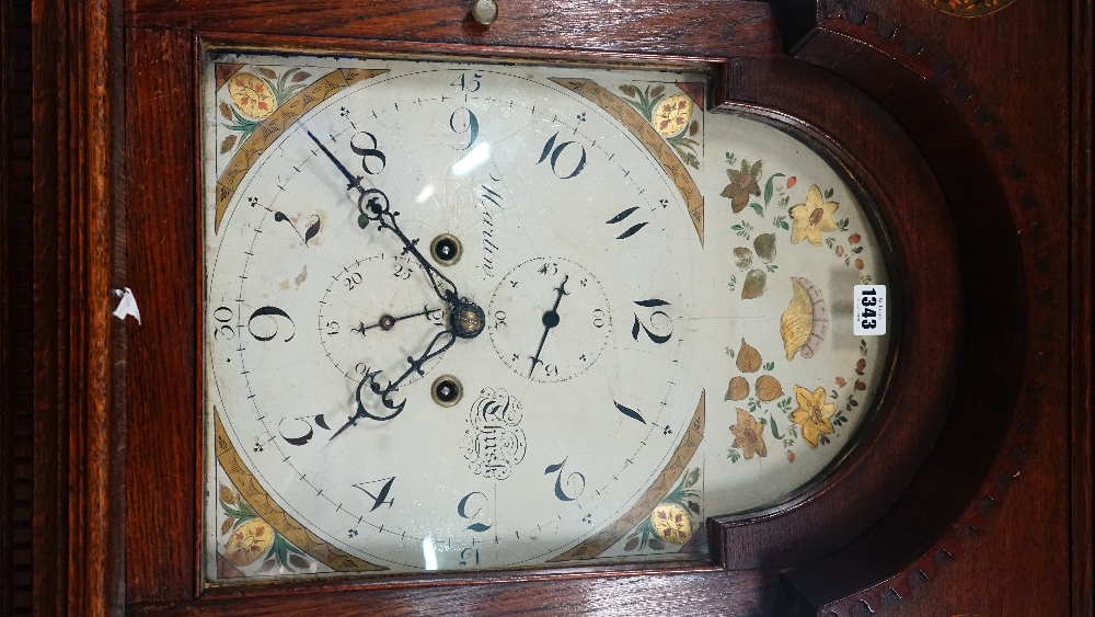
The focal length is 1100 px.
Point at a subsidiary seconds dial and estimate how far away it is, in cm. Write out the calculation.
Pixel: (549, 319)
Endpoints: (549, 258), (550, 380)
Apparent size = √((550 - 549)² + (380 - 258)²) = 122 px
Physical size ≈ 8.1 cm
Distance from the camera = focal length · physical size / apparent size = 1100 · 8.1 / 122 = 73.0 cm
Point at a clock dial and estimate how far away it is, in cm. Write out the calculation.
Pixel: (527, 316)
Endpoints: (209, 321), (888, 316)
Apparent size = √((888 - 209)² + (321 - 316)²) = 679 px
Physical size ≈ 44.5 cm
Distance from the camera = focal length · physical size / apparent size = 1100 · 44.5 / 679 = 72.1 cm
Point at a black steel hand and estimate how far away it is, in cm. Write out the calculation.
Pixel: (387, 220)
Endpoints: (306, 130), (457, 301)
Apparent size = √((457 - 306)² + (301 - 130)²) = 228 px
Physical size ≈ 14.6 cm
Distance from the camera = focal length · physical size / apparent size = 1100 · 14.6 / 228 = 70.4 cm
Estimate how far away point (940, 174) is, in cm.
74.8
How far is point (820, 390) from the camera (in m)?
0.758
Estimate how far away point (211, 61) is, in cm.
68.8
